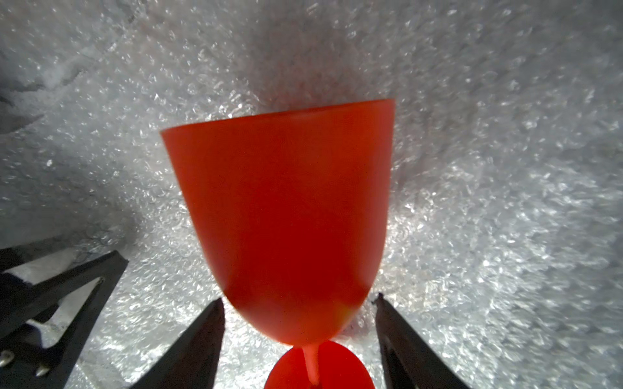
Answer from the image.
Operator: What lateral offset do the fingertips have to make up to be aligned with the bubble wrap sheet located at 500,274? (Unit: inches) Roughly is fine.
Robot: 5 in right, more or less.
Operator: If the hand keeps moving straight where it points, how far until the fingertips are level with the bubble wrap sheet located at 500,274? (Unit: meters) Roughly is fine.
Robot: 0.04 m forward.
